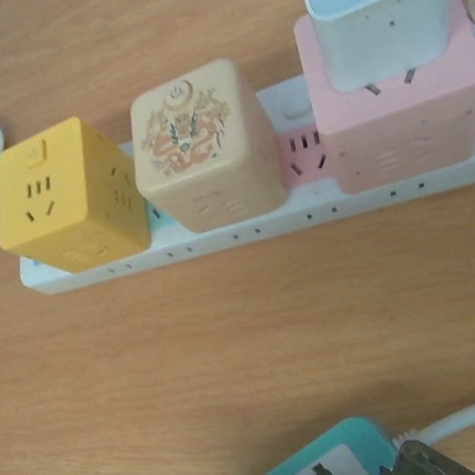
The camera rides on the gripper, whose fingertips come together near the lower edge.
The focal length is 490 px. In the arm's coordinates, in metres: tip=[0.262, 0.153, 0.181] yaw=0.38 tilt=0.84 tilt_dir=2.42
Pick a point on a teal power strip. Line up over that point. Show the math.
Teal power strip: at (348, 457)
Going straight down, the gripper lands at: (326, 446)
Error right in the picture: about 0.010 m
Error up in the picture: about -0.005 m
Picture right, in the arm's axes = (cos(yaw), sin(yaw)) = (cos(0.38), sin(0.38)) = (0.929, 0.371)
Picture up, in the arm's axes = (-sin(yaw), cos(yaw)) = (-0.371, 0.929)
Move = error right * picture right + error up * picture up = 0.010 * (0.929, 0.371) + (-0.005) * (-0.371, 0.929) = (0.011, -0.001) m
Goal = tip + move = (0.262, 0.153) + (0.011, -0.001) = (0.273, 0.152) m
Distance to move = sqrt(0.011^2 + (-0.001)^2) = 0.011 m
Lined up before moving (within 0.02 m)? 0.011 < 0.02, so yes
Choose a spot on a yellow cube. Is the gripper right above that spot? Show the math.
Yellow cube: at (71, 203)
Going straight down, the gripper lands at: (326, 446)
Error right in the picture: about -0.101 m
Error up in the picture: about 0.112 m
Picture right, in the arm's axes = (cos(yaw), sin(yaw)) = (cos(0.38), sin(0.38)) = (0.929, 0.371)
Picture up, in the arm's axes = (-sin(yaw), cos(yaw)) = (-0.371, 0.929)
Move = error right * picture right + error up * picture up = -0.101 * (0.929, 0.371) + 0.112 * (-0.371, 0.929) = (-0.135, 0.067) m
Goal = tip + move = (0.262, 0.153) + (-0.135, 0.067) = (0.127, 0.220) m
Distance to move = sqrt((-0.135)^2 + 0.067^2) = 0.151 m
Lined up (within 0.02 m)? 0.151 >= 0.02, so no
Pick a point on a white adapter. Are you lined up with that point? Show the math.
White adapter: at (372, 40)
Going straight down, the gripper lands at: (326, 446)
Error right in the picture: about 0.043 m
Error up in the picture: about 0.129 m
Picture right, in the arm's axes = (cos(yaw), sin(yaw)) = (cos(0.38), sin(0.38)) = (0.929, 0.371)
Picture up, in the arm's axes = (-sin(yaw), cos(yaw)) = (-0.371, 0.929)
Move = error right * picture right + error up * picture up = 0.043 * (0.929, 0.371) + 0.129 * (-0.371, 0.929) = (-0.008, 0.136) m
Goal = tip + move = (0.262, 0.153) + (-0.008, 0.136) = (0.254, 0.289) m
Distance to move = sqrt((-0.008)^2 + 0.136^2) = 0.136 m
Lined up (within 0.02 m)? 0.136 >= 0.02, so no
